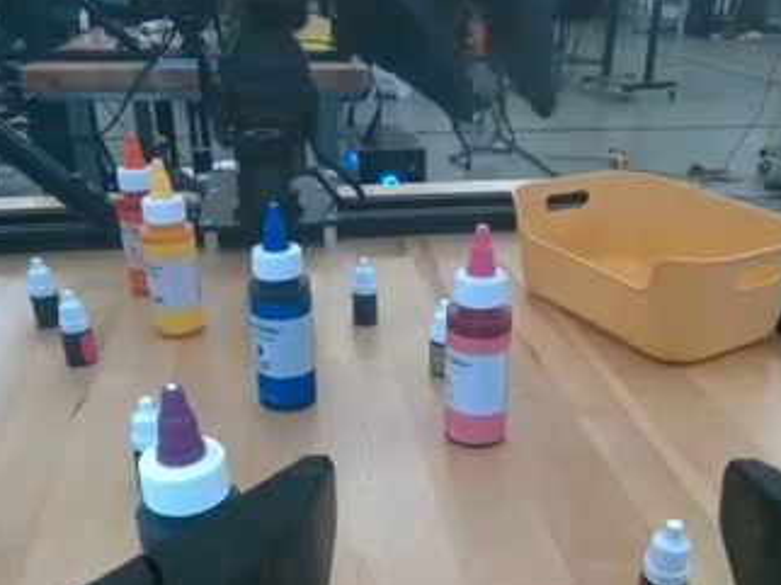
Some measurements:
<question>To place a caption next to the blue bottle at pixel (277, 287) inside the gap between the blue bottle at pixel (277, 287) and the gripper, should it sit to the left or right of the blue bottle at pixel (277, 287)? Answer in JSON.</question>
<answer>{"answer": "right"}</answer>
<question>Drawing a vertical divider line midway between the tiny bottle at pixel (665, 564) and the pink-red bottle at pixel (479, 311), which side of it is the pink-red bottle at pixel (479, 311) on, left or right? Answer in JSON.</question>
<answer>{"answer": "left"}</answer>
<question>Would it be a mistake to describe the tiny bottle at pixel (665, 564) as being to the right of the purple bottle at pixel (187, 484) in this photo? Answer in JSON.</question>
<answer>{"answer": "no"}</answer>
<question>Where would the purple bottle at pixel (187, 484) land, bottom or top, once the image is given a quarter-turn clockwise? Answer in JSON.</question>
<answer>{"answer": "top"}</answer>
<question>If the pink-red bottle at pixel (479, 311) were mistakenly moved to exactly where the blue bottle at pixel (277, 287) is, would it shift to the right or left? Answer in JSON.</question>
<answer>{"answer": "left"}</answer>
<question>If the only one of the pink-red bottle at pixel (479, 311) and the purple bottle at pixel (187, 484) left unmoved is the one nearest the lens, is the purple bottle at pixel (187, 484) left unmoved? Answer in JSON.</question>
<answer>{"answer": "yes"}</answer>
